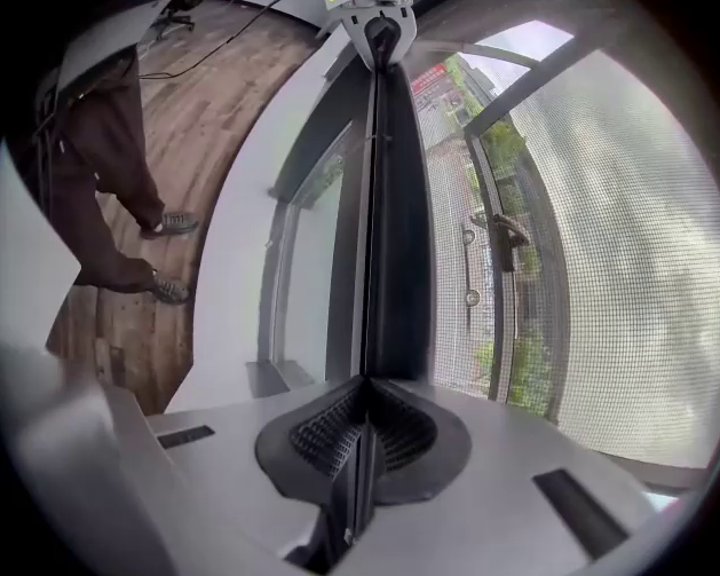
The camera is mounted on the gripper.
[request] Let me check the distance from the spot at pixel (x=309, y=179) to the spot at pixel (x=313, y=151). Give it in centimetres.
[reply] Looks like 15.4cm.
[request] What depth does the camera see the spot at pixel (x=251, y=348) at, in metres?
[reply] 0.725m or so.
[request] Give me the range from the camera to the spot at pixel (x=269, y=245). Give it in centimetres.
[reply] Maybe 81.9cm.
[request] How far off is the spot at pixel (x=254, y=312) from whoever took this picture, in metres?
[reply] 0.754m.
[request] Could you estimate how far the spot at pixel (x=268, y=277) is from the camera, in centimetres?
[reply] 80.9cm or so.
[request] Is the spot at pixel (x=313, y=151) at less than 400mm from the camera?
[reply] no
